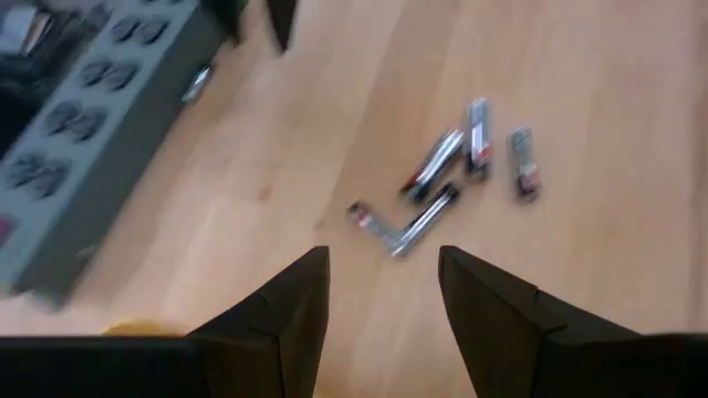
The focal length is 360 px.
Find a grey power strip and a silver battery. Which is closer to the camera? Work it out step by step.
Grey power strip: pixel (80, 155), depth ≈ 27.3 cm
Silver battery: pixel (444, 154), depth ≈ 21.3 cm
Depths: 21.3 < 27.3
Closer to the camera: silver battery
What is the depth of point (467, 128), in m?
0.228
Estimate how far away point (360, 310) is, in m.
0.202
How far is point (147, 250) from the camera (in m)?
0.266
